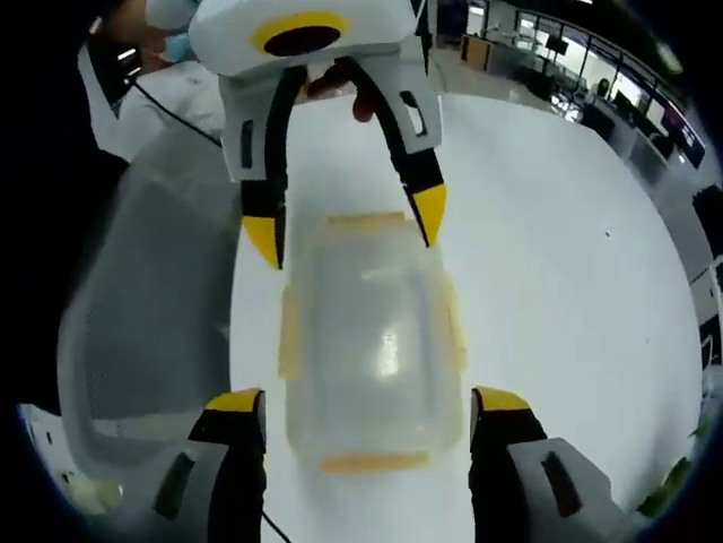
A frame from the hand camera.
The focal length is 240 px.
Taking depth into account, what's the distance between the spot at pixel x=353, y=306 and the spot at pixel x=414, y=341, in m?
roughly 0.067 m
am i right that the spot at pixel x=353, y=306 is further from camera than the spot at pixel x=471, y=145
no
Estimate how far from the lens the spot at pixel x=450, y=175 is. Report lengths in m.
roughly 0.307 m
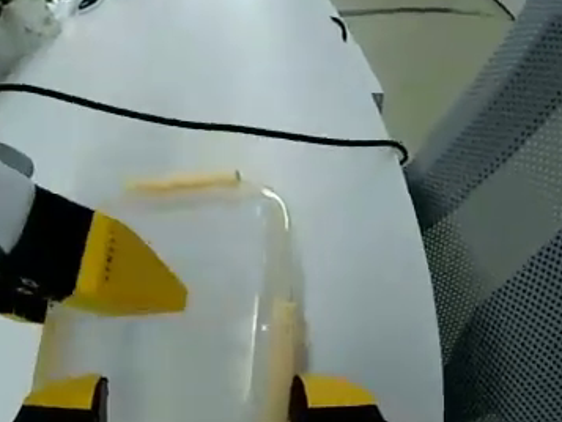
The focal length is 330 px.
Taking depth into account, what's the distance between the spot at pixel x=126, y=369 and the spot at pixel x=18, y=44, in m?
roughly 0.607 m
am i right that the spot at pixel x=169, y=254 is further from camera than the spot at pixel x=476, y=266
yes
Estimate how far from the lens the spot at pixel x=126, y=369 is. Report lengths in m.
roughly 0.183 m
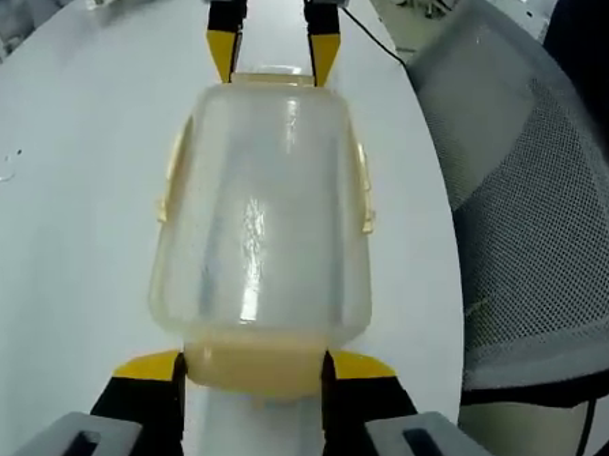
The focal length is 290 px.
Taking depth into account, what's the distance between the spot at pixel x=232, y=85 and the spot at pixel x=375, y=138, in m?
roughly 0.181 m
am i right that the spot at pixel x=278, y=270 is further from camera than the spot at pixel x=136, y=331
no
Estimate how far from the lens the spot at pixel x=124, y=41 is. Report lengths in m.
roughly 0.399 m
